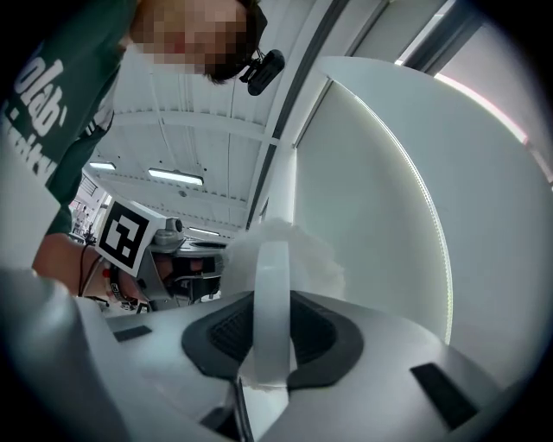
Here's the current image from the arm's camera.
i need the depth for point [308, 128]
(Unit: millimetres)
1027 mm

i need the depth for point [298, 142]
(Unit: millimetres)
1242 mm

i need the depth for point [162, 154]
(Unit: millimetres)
1792 mm

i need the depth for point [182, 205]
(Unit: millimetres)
3571 mm

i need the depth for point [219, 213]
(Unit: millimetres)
3812 mm

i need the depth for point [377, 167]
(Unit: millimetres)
310 mm

